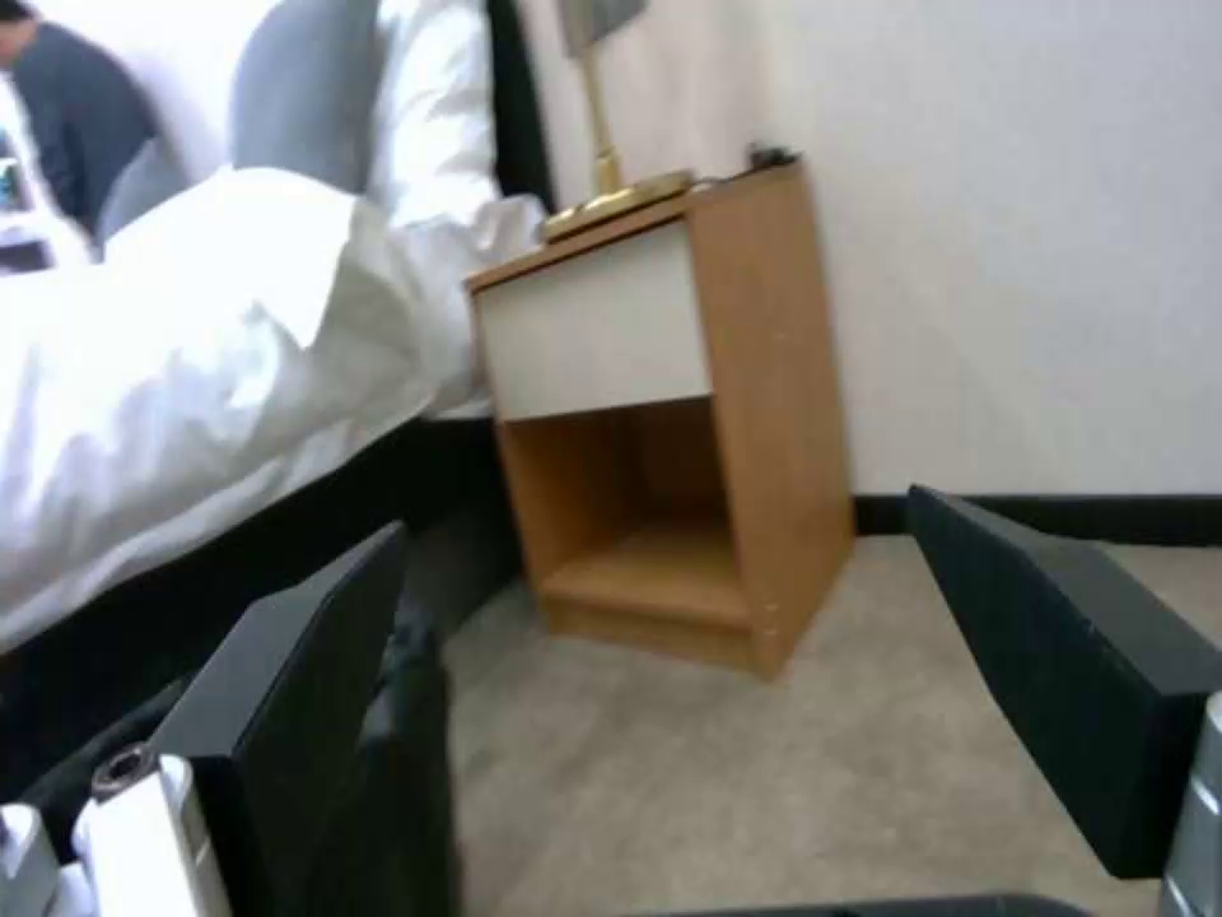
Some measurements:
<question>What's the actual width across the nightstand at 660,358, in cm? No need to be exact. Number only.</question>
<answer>50</answer>
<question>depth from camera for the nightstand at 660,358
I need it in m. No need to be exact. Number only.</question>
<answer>0.72</answer>
